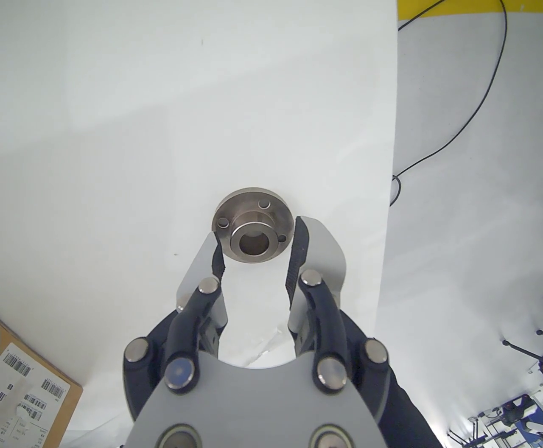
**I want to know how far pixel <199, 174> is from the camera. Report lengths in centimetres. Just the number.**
12.4

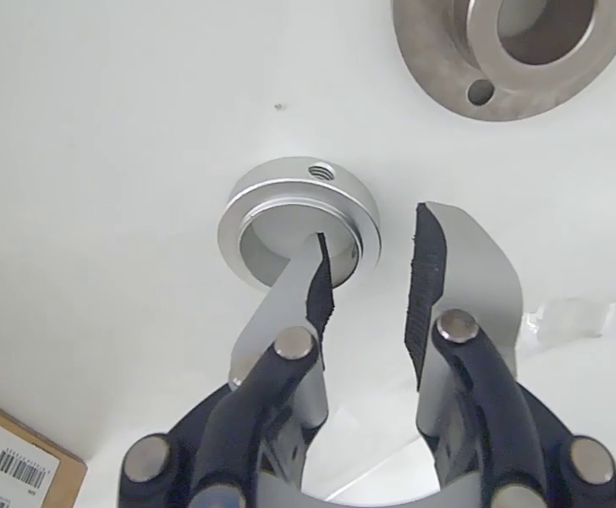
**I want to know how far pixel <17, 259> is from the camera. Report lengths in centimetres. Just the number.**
16.0

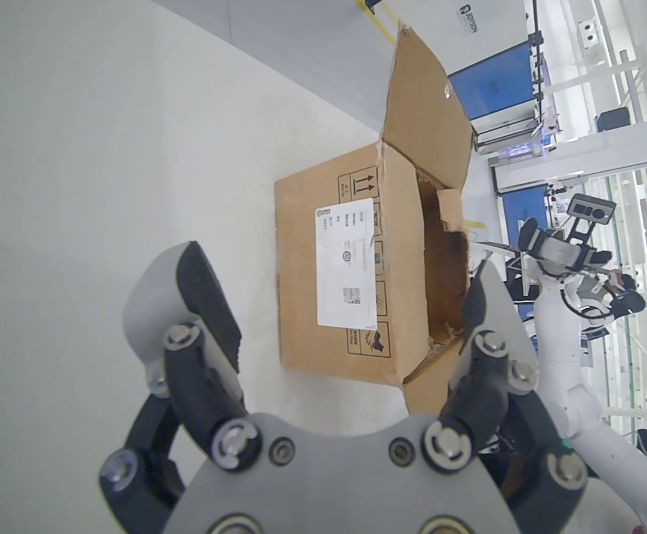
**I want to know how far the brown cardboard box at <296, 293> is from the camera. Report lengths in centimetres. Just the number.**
34.1

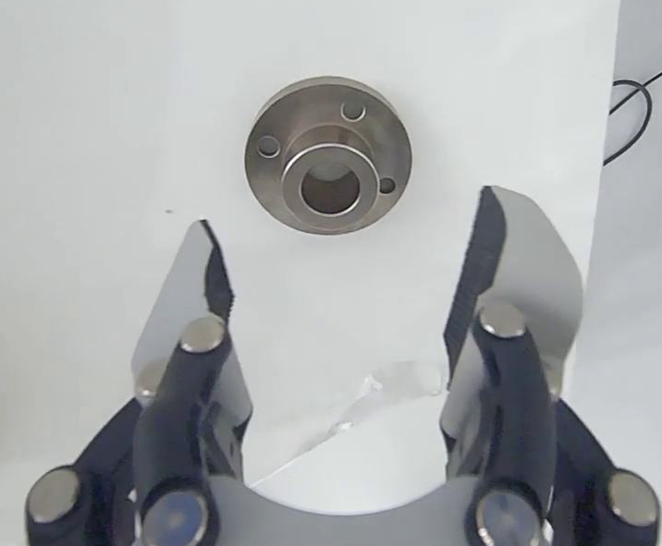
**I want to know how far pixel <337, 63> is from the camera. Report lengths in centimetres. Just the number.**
12.6

